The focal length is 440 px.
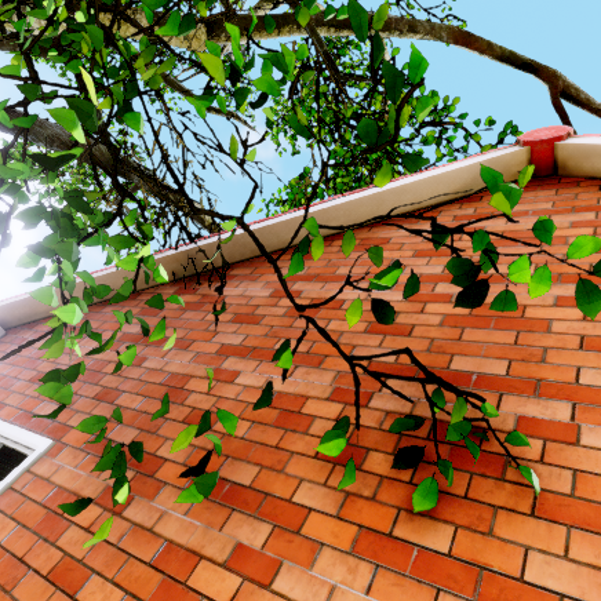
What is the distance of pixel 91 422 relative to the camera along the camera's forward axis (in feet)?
7.65

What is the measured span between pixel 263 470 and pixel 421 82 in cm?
186

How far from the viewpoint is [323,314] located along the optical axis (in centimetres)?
330

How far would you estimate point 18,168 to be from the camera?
234 cm

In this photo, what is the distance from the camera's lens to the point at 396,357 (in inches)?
104

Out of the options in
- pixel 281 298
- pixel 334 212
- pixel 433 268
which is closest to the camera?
pixel 433 268

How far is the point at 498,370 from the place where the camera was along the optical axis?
2.28 metres

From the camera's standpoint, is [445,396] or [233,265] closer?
[445,396]

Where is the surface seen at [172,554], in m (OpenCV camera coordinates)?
(-0.58, 1.17, 1.98)

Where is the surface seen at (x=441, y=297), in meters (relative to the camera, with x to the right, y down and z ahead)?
(0.98, -0.02, 3.01)

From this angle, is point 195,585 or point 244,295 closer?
point 195,585

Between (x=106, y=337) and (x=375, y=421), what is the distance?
292 cm

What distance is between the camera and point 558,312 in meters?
2.51

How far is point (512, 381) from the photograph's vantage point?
7.19ft

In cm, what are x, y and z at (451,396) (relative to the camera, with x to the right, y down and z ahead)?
(79, 50, 224)

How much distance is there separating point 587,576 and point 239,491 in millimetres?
1489

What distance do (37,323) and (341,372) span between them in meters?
3.96

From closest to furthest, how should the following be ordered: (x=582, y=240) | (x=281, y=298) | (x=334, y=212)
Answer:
(x=582, y=240)
(x=281, y=298)
(x=334, y=212)

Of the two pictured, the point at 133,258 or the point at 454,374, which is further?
the point at 133,258

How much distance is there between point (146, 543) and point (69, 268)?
52.9 inches

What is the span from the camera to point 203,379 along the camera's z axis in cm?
309

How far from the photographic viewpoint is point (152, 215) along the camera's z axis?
9965mm

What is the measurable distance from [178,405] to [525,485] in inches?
82.9
